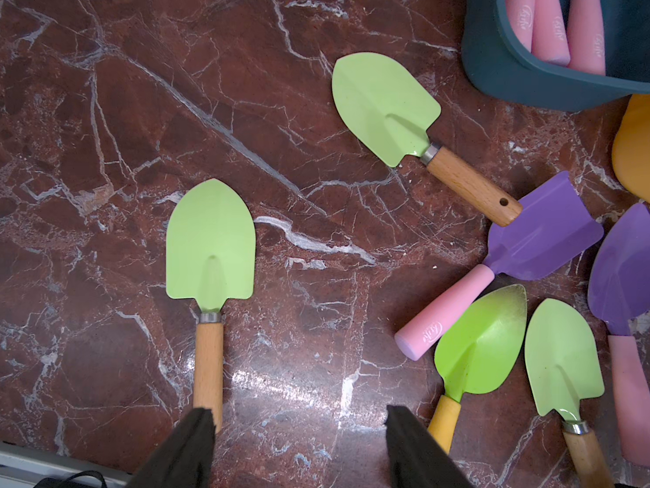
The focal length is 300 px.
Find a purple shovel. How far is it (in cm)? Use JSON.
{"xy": [625, 281], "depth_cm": 27.6}
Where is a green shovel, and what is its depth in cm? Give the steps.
Location: (388, 111)
Endpoints: (339, 59), (496, 223)
Apparent size = sqrt((496 - 339)**2 + (223 - 59)**2) = 227 px
Physical size ~ 18.8 cm
Distance = focal length * physical size / apparent size = 300 * 18.8 / 227 = 24.8 cm
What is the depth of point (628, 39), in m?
0.26
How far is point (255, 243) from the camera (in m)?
0.26
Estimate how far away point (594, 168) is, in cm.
27.9
